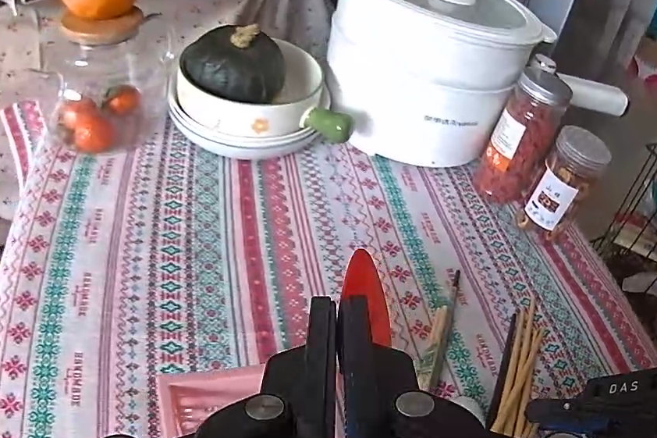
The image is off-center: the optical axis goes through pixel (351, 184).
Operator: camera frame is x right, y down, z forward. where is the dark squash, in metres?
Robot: [-0.103, -0.120, 0.443]
